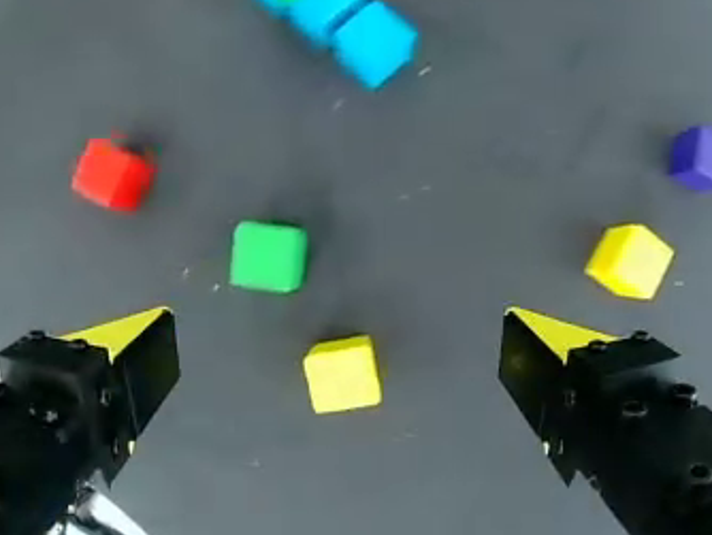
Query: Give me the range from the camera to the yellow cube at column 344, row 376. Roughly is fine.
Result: 21 cm
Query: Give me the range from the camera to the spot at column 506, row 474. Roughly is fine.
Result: 24 cm
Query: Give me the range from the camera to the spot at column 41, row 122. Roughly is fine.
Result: 24 cm
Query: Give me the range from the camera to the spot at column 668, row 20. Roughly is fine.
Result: 22 cm
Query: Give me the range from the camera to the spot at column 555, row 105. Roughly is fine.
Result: 23 cm
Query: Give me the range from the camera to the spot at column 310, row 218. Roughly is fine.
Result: 24 cm
